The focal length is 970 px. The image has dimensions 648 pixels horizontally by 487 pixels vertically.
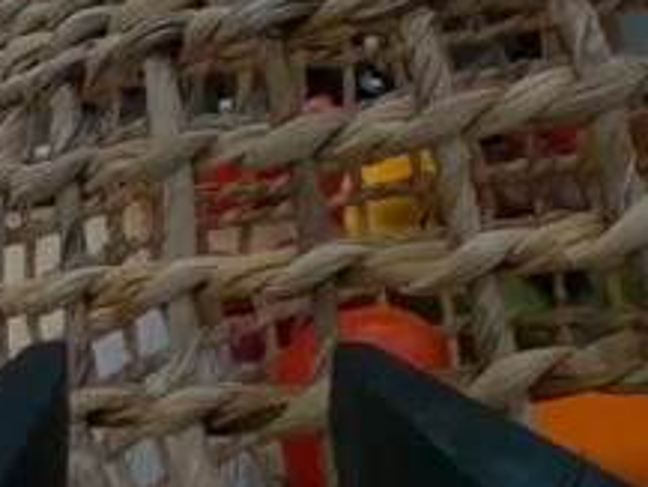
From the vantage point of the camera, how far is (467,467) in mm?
78

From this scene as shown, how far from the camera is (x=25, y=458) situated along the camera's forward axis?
76mm

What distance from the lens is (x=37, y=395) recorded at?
0.087 metres

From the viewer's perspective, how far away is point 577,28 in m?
0.154

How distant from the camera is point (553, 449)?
83mm

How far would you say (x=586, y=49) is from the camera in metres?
0.153
